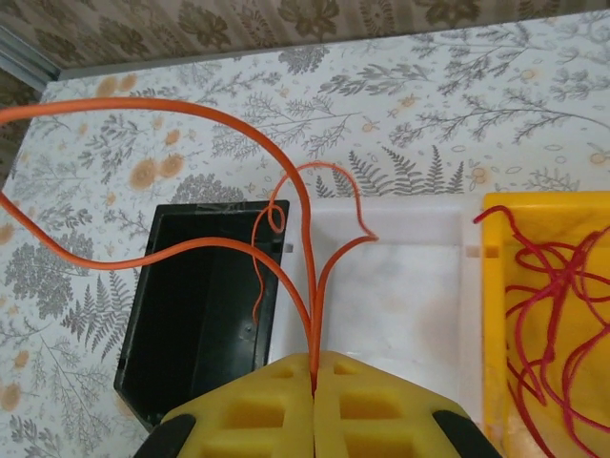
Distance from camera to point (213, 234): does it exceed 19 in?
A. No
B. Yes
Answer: A
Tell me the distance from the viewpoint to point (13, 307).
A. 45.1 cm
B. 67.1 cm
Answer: A
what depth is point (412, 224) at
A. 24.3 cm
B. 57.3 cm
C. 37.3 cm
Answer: A
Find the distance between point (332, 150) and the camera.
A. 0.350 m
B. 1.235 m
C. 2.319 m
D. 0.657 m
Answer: A
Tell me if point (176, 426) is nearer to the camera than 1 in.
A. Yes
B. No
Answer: B
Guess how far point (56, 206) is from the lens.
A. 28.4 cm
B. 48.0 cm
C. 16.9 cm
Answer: B
